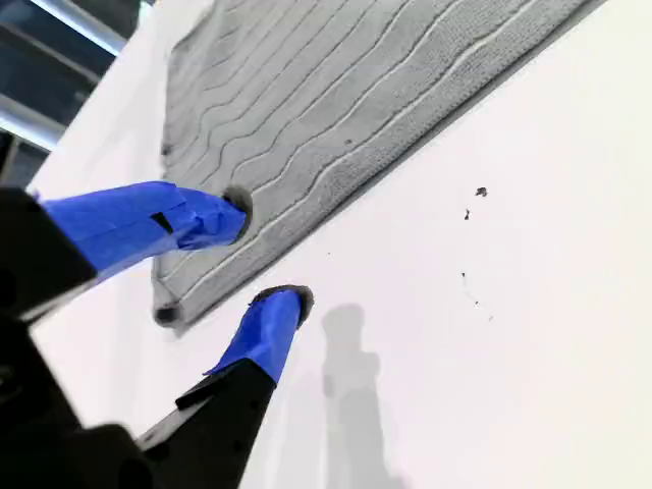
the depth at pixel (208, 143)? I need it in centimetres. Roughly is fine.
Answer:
27 centimetres
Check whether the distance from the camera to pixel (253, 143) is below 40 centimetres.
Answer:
Yes
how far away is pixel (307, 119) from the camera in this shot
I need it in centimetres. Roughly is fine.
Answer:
21 centimetres
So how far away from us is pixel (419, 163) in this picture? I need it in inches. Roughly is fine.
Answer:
6 inches
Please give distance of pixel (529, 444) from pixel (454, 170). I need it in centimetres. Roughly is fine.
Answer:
8 centimetres
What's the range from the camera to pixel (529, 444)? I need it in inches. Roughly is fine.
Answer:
4 inches
